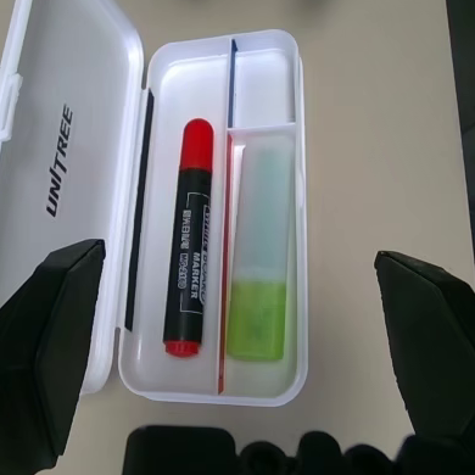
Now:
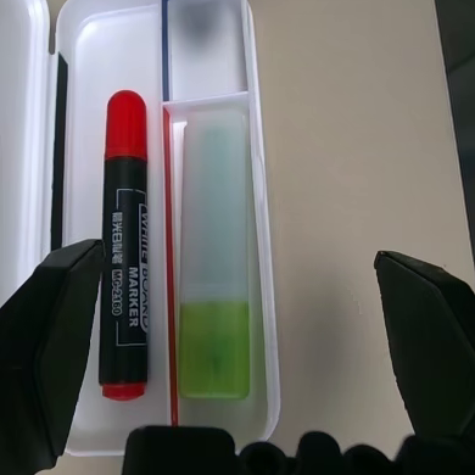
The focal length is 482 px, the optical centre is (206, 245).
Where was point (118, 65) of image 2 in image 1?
[193, 99]
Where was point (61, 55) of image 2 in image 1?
[150, 90]
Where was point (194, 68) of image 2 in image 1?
[253, 103]
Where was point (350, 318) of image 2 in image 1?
[368, 303]
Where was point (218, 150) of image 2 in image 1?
[269, 167]
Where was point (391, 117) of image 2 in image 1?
[411, 147]
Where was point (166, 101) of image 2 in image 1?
[230, 128]
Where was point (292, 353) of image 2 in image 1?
[320, 329]
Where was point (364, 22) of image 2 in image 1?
[393, 72]
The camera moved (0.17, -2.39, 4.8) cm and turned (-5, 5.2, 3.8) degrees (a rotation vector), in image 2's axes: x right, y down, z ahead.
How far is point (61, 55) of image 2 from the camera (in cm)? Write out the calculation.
Same point in image 1: (150, 90)
Lens distortion: small
Corrected for the turn = (150, 90) rotated by (5, -5.2, -3.8) degrees = (90, 45)
Disparity in x = 90 - 61 = 29 px
Pixels from centre = 90 - 206 = -116 px
Depth = (focal length * move right - pixels from centre * move ahead) / disparity = (482 * 0.17 - (-116) * 4.8) / 29 = (81.94 - (-556.8)) / 29 = 638.74 / 29 = 22.0 cm
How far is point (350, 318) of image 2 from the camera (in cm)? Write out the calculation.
Same point in image 1: (368, 303)
Lens distortion: small
Corrected for the turn = (368, 303) rotated by (5, -5.2, -3.8) degrees = (322, 251)
Disparity in y = 251 - 318 = -67 px
Pixels from centre = 251 - 245 = 6 px
Depth = (focal length * move down - pixels from centre * move ahead) / disparity = (482 * (-2.39) - 6 * 4.8) / (-67) = (-1151.98 - 28.8) / (-67) = -1180.78 / (-67) = 17.6 cm
